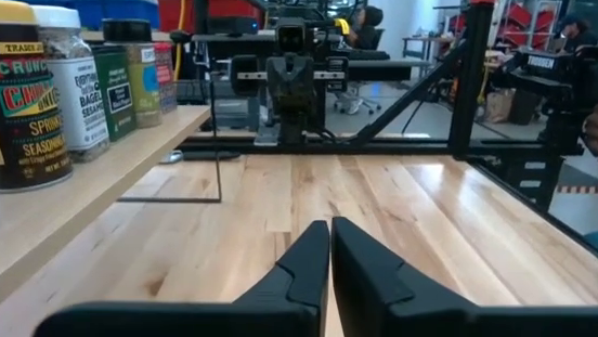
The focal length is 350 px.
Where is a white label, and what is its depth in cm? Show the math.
Pixel: (75, 76)
Edge pixels: (70, 59), (89, 147)
Size in pixels = √((89 - 70)² + (147 - 59)²) = 90 px
Real size ≈ 6.4 cm
Distance from the camera = focal length · real size / size in pixels = 350 · 6.4 / 90 = 24.9 cm
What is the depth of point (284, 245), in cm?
43.9
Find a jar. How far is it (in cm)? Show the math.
Pixel: (67, 50)
Edge pixels: (56, 6), (94, 159)
Size in pixels = √((94 - 56)² + (159 - 6)²) = 158 px
Real size ≈ 10.9 cm
Distance from the camera = focal length · real size / size in pixels = 350 · 10.9 / 158 = 24.1 cm
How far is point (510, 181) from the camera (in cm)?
80.9
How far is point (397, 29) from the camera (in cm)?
473.9
